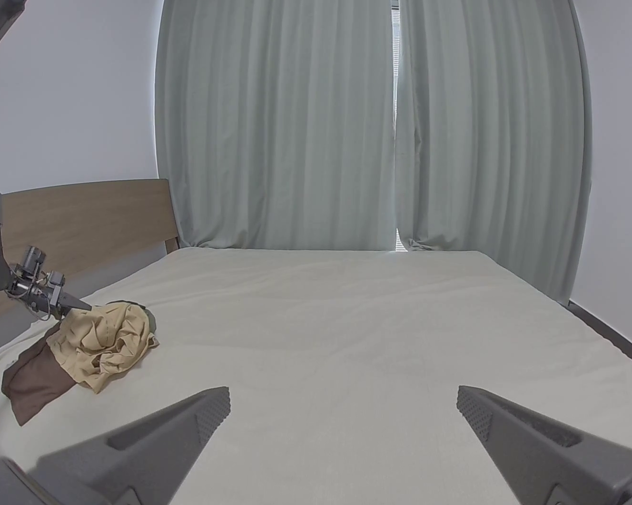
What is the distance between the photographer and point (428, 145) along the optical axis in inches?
47.86

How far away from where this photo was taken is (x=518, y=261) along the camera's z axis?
1.267 metres

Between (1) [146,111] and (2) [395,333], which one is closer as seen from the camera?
(2) [395,333]

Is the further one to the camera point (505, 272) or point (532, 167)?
point (532, 167)

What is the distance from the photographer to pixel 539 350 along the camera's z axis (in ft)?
1.438

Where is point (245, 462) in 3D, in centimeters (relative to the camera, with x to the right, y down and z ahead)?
(-11.3, 30.7, 28.9)

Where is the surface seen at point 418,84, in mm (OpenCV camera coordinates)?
(541, -940, 1143)

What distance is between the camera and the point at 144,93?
1285mm

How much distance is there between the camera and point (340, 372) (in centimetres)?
47.5

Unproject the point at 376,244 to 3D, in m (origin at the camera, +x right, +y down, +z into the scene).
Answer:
(0.361, -0.049, 1.446)

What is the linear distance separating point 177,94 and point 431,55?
5.049 feet

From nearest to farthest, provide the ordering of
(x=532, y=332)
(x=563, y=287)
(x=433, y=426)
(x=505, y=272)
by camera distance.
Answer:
(x=433, y=426) → (x=532, y=332) → (x=505, y=272) → (x=563, y=287)

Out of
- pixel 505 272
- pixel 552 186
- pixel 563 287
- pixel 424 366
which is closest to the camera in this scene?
pixel 424 366

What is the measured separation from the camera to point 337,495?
0.766ft

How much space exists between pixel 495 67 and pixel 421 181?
856mm

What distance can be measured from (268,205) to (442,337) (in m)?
1.231

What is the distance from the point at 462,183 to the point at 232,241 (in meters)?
1.438

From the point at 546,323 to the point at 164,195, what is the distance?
2.014m

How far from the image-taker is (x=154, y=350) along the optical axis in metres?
0.556

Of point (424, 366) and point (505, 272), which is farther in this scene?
point (505, 272)

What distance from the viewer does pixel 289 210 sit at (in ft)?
4.884

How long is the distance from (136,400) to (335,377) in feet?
1.365

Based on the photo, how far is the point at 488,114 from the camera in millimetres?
1110
